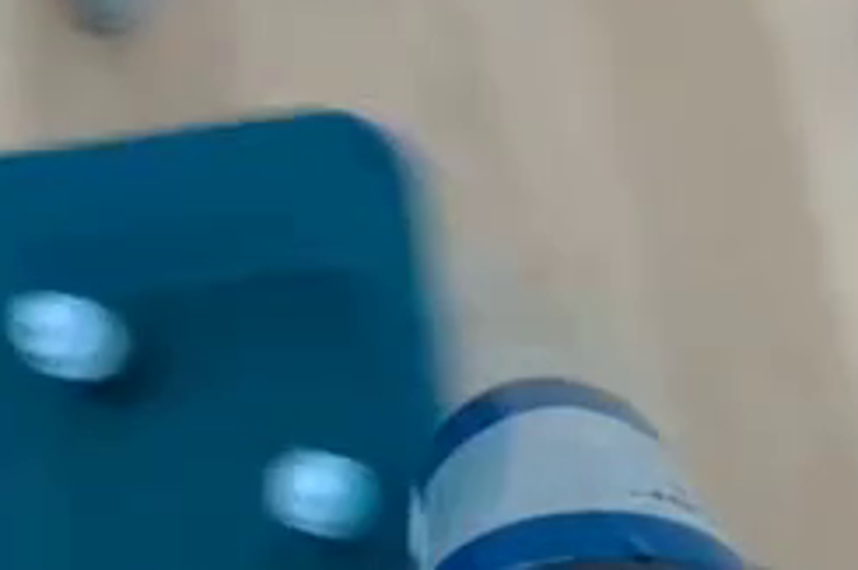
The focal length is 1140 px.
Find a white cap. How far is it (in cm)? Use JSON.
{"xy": [68, 340], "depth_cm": 23.7}
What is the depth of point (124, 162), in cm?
22.1
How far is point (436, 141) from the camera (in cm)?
28.9
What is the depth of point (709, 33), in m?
0.298
